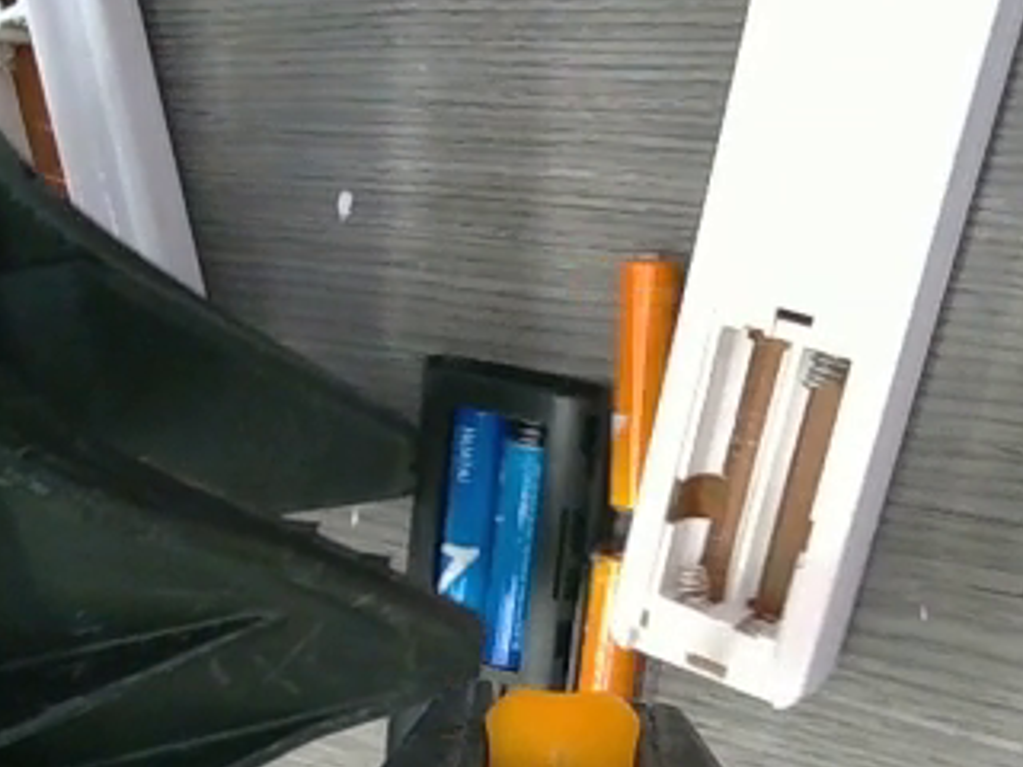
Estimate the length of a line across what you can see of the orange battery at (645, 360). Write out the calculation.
True span ≈ 3.9 cm
Endpoints: (638, 495), (652, 258)
Apparent span = √((652 − 638)² + (495 − 258)²) = 237 px
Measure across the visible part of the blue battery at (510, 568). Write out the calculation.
True span ≈ 4.4 cm
Endpoints: (500, 665), (526, 427)
Apparent span = √((526 − 500)² + (665 − 427)²) = 239 px
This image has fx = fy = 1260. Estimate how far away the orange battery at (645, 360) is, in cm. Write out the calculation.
Distance from the camera = focal length × true span ÷ apparent span = 1260 × 3.9 ÷ 237 = 20.7 cm
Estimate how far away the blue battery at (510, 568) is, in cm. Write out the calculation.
Distance from the camera = focal length × true span ÷ apparent span = 1260 × 4.4 ÷ 239 = 23.2 cm
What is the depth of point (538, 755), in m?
0.12
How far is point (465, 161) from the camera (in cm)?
22.8
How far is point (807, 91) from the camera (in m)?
0.18
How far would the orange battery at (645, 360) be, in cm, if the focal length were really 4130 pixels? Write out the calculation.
Distance from the camera = focal length × true span ÷ apparent span = 4130 × 3.9 ÷ 237 = 68.0 cm
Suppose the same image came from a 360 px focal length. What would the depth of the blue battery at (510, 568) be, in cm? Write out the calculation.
Distance from the camera = focal length × true span ÷ apparent span = 360 × 4.4 ÷ 239 = 6.6 cm
